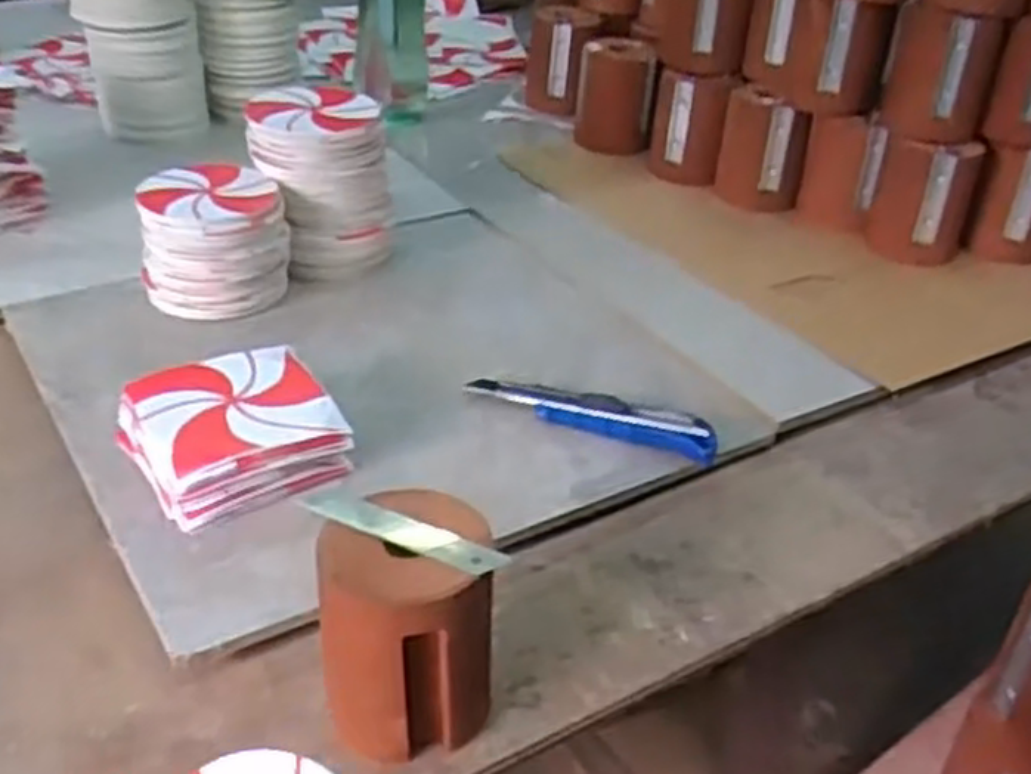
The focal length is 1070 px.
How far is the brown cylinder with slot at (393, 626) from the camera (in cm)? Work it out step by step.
Edges: (405, 488), (405, 761)
Real span ≈ 12.6 cm
Apparent span = 761 - 488 = 273 px
Distance from the camera = focal length * real span / apparent span = 1070 * 12.6 / 273 = 49.4 cm
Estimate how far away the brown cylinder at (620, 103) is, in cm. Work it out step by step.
Edges: (622, 37), (609, 154)
Real span ≈ 12.1 cm
Apparent span = sqrt((622 - 609)^2 + (154 - 37)^2) = 118 px
Distance from the camera = focal length * real span / apparent span = 1070 * 12.1 / 118 = 109.7 cm
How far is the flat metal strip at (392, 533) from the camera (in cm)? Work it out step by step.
Edges: (305, 496), (499, 567)
Real span ≈ 9.3 cm
Apparent span = sqrt((499 - 305)^2 + (567 - 496)^2) = 207 px
Distance from the camera = focal length * real span / apparent span = 1070 * 9.3 / 207 = 48.1 cm
